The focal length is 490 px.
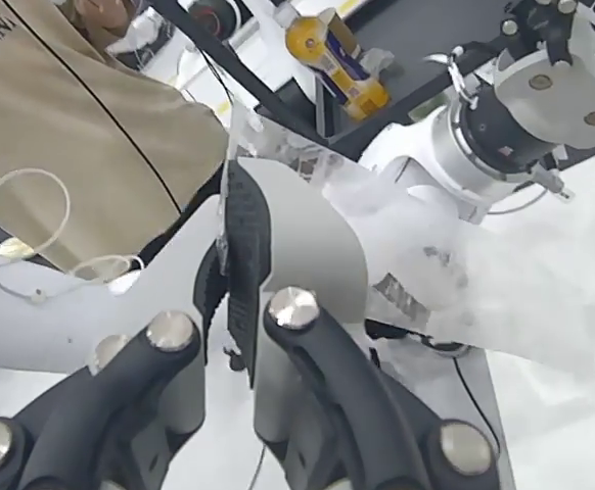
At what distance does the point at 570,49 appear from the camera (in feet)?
0.837

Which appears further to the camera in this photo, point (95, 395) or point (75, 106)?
point (75, 106)

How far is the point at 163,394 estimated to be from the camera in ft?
0.262

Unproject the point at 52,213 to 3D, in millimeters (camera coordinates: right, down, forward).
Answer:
(-350, -35, 675)

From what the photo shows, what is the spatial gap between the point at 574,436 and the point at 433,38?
1.640 feet

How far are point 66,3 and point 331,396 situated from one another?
75.4 centimetres

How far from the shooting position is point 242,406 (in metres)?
1.407

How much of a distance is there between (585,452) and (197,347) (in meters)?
0.483

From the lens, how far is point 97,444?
6.8cm

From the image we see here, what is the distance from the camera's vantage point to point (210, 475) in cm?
135.7

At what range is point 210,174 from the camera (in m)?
0.758

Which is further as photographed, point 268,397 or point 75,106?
point 75,106

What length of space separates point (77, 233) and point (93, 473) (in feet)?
2.292

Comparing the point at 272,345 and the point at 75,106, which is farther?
the point at 75,106

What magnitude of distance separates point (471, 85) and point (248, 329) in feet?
0.907

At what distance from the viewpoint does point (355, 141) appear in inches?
27.03

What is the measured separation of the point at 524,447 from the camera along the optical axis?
1.612 feet

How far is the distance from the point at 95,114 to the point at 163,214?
0.178m

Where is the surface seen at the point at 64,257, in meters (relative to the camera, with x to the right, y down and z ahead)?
(-0.350, 0.029, 0.720)

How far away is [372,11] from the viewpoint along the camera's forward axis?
82.5 cm

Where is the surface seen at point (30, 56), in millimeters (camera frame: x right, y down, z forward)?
(-369, -249, 613)
